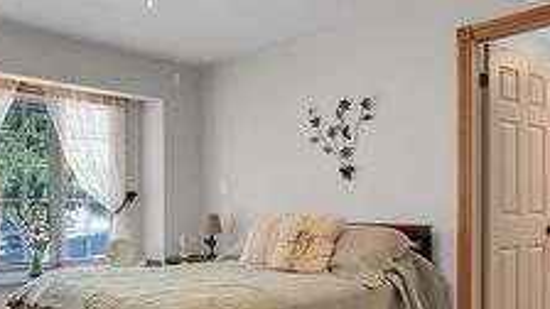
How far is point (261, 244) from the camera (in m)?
3.712
